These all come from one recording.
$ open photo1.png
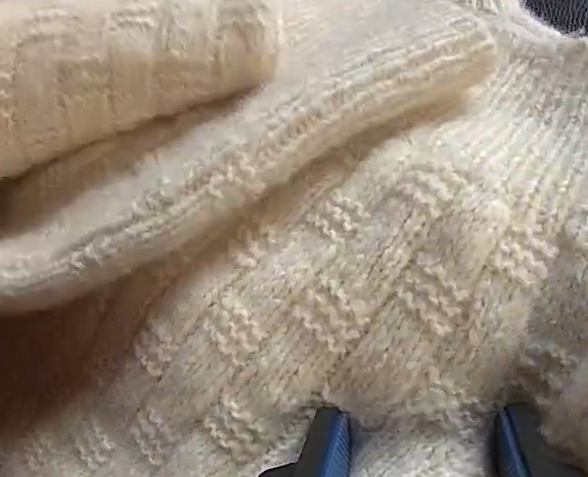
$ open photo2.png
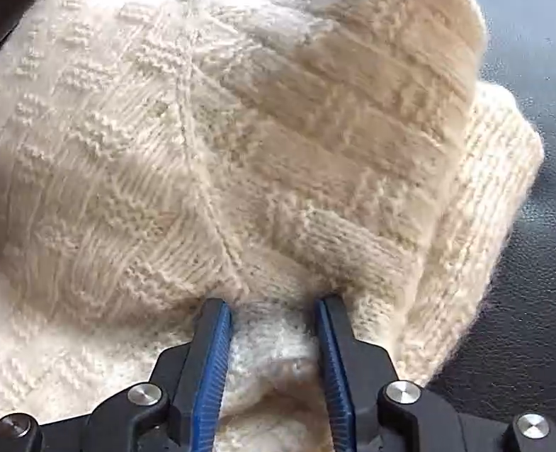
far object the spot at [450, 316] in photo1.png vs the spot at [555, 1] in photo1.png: the spot at [555, 1] in photo1.png
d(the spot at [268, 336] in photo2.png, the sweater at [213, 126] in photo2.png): 5 centimeters
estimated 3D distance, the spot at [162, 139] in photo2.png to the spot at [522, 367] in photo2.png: 14 centimeters
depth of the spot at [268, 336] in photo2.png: 11 centimeters
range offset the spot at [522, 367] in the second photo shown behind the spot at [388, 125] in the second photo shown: 3 centimeters
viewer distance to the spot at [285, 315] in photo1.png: 13 centimeters
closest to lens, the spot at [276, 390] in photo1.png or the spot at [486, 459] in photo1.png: the spot at [486, 459] in photo1.png
